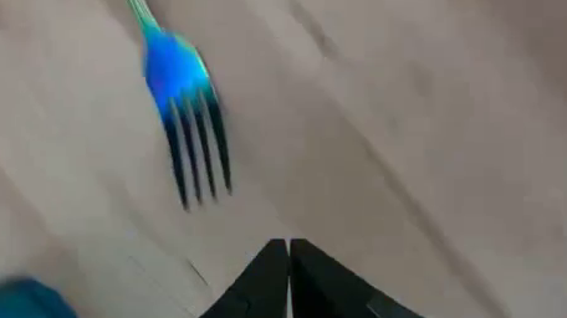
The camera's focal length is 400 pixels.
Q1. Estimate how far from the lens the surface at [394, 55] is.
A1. 0.15m

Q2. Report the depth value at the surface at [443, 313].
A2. 0.15m

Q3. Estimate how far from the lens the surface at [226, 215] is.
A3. 0.16m

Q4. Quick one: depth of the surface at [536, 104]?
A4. 0.14m

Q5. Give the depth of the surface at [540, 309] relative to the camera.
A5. 0.15m

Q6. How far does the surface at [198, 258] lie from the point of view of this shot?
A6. 0.16m

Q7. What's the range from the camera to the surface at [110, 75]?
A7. 0.16m

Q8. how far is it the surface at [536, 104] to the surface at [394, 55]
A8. 0.05m

